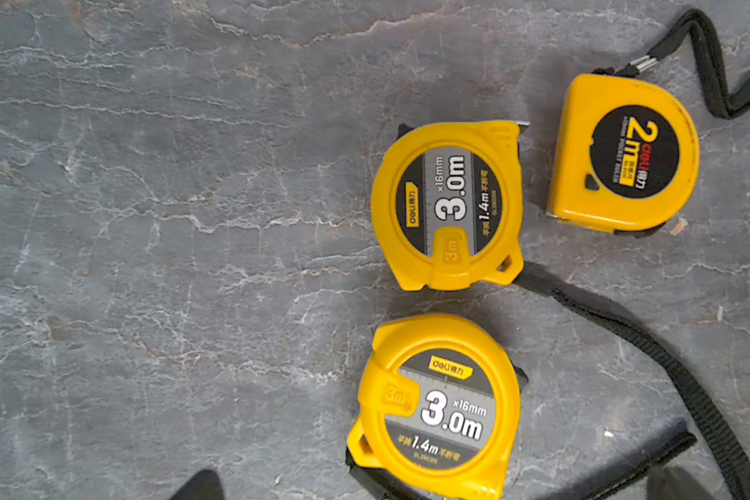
1. Can I get the width of the yellow tape measure near 435,427?
Close to 58 millimetres.
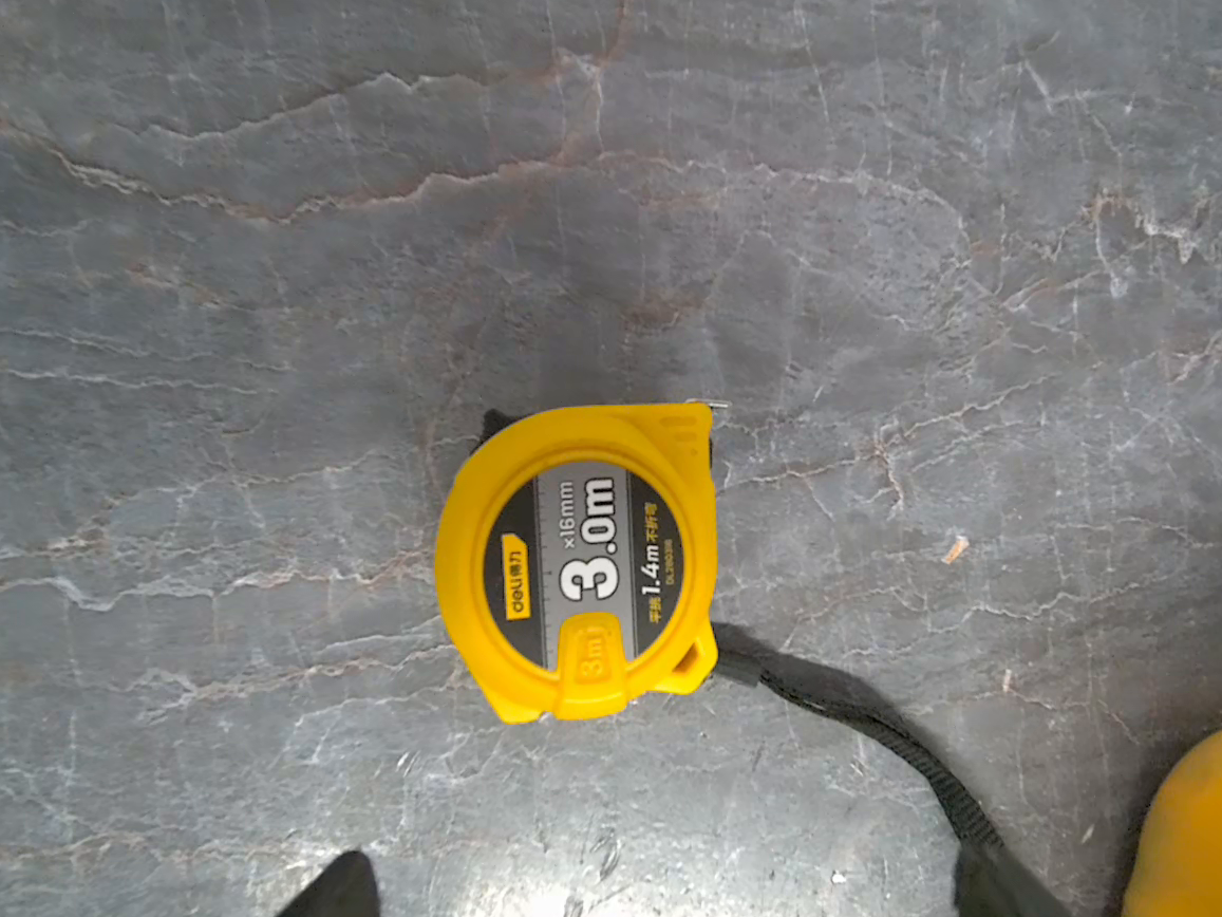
2. Can I get the width of the tape measure near 577,526?
Close to 56 millimetres.
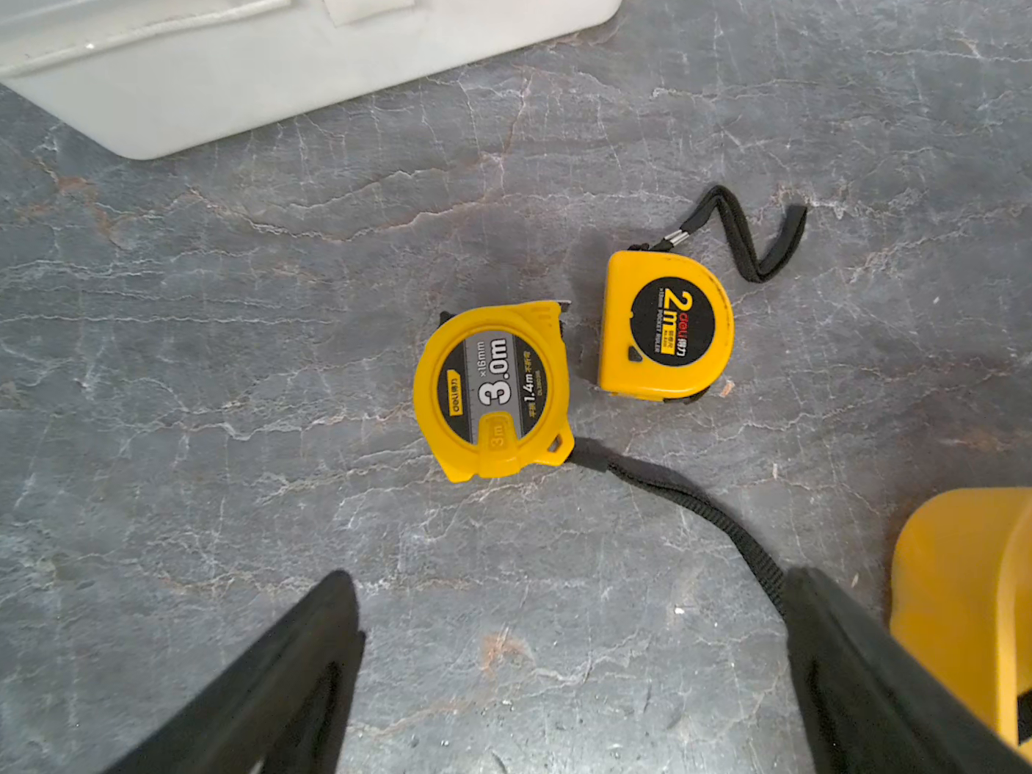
3. Can I get the width of the rounded yellow plastic tape measure near 493,369?
Close to 57 millimetres.
